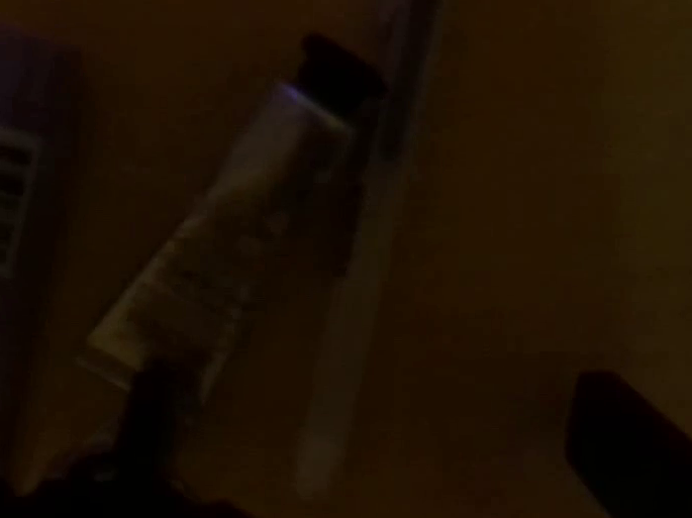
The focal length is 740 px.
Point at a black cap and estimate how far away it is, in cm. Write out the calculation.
Location: (337, 78)
Endpoints: (319, 104), (352, 52)
Apparent size = sqrt((352 - 319)**2 + (104 - 52)**2) = 62 px
True size ~ 1.1 cm
Depth = focal length * true size / apparent size = 740 * 1.1 / 62 = 13.1 cm
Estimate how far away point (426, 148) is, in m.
0.147
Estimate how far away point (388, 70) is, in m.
0.141
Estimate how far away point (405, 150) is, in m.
0.145
